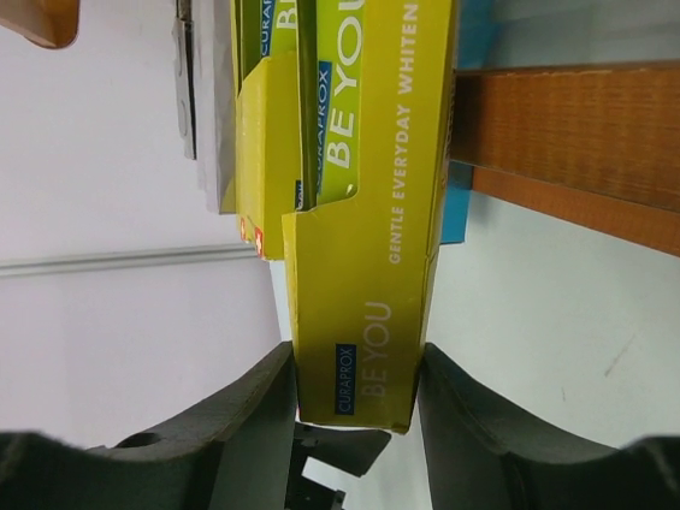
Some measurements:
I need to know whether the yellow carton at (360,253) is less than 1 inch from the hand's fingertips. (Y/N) N
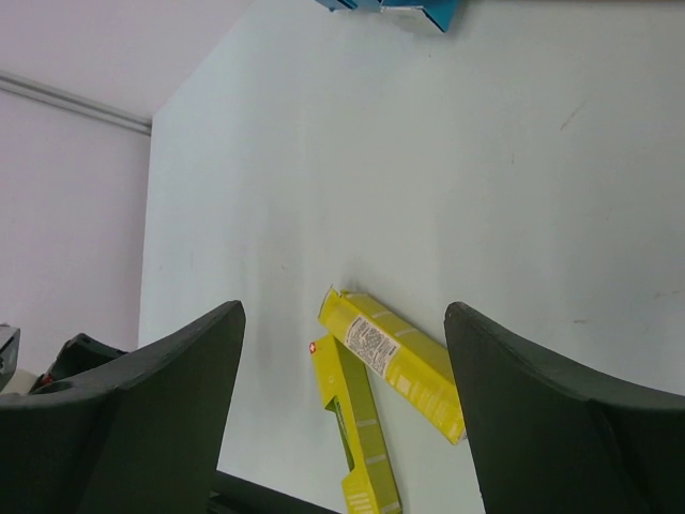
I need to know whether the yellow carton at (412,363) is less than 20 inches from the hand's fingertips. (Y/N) Y
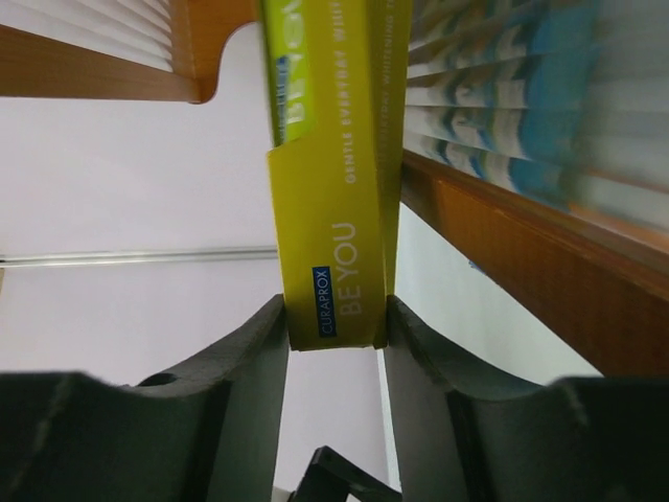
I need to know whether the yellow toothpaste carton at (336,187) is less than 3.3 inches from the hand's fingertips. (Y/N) Y
